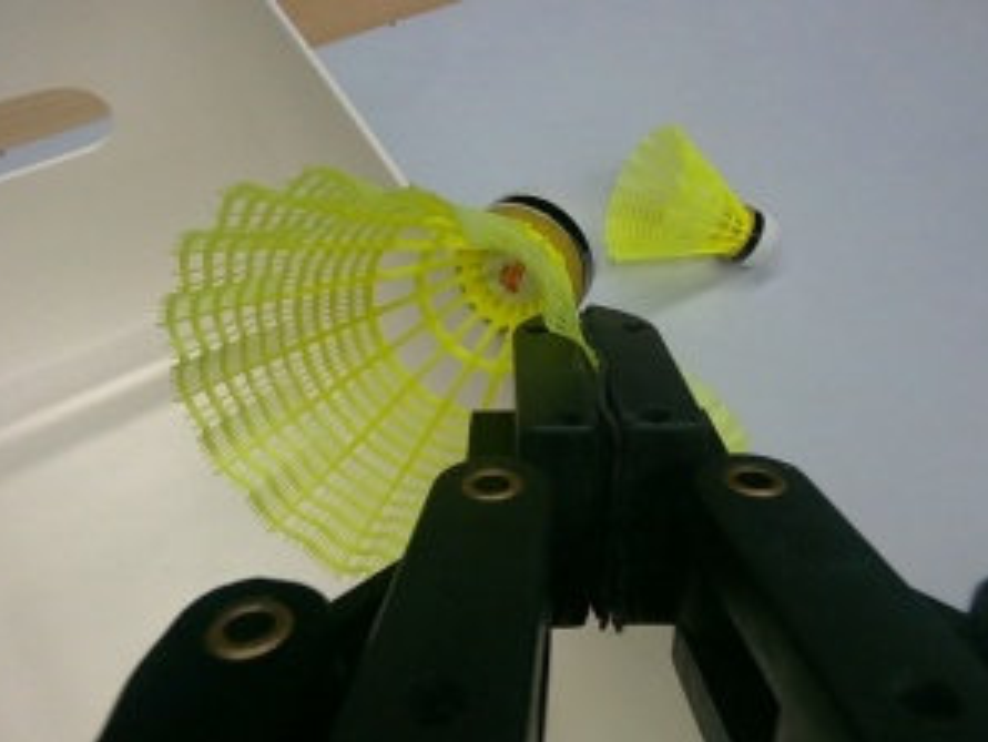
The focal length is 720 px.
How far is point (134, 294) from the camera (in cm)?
28.5
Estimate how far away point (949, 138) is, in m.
0.43
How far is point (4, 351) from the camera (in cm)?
26.8
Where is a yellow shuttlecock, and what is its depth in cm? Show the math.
Position in the image: (676, 214)
Edge pixels: (691, 141), (691, 254)
Apparent span = 254 - 141 = 113 px
Real span: about 5.0 cm
Depth = focal length * real span / apparent span = 720 * 5.0 / 113 = 31.9 cm
